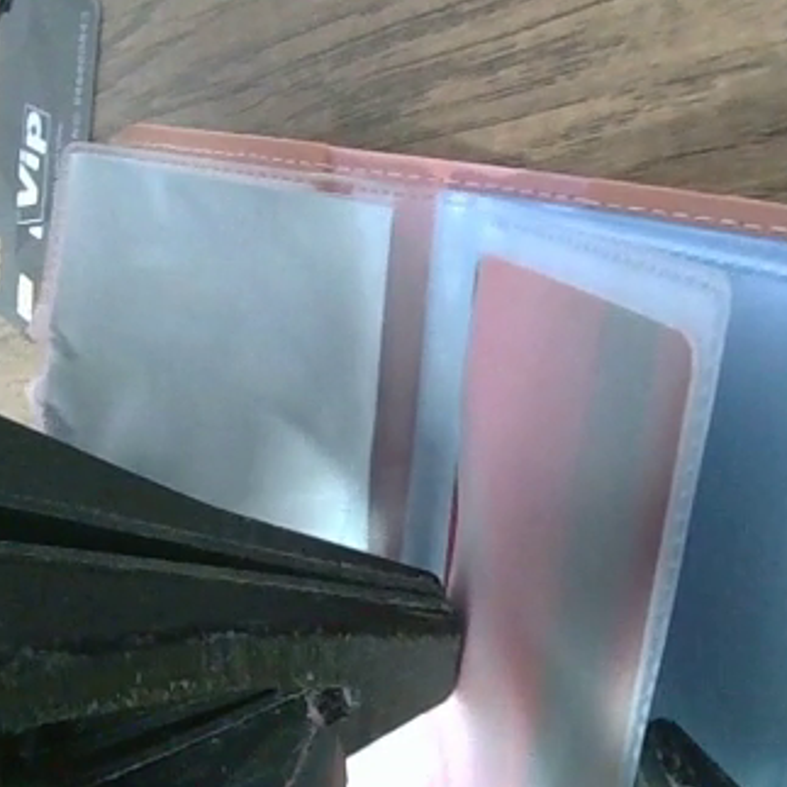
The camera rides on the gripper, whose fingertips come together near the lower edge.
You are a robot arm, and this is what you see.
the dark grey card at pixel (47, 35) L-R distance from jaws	Left: 0.100 m
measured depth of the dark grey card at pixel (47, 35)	0.218 m
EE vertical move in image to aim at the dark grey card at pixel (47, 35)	Up
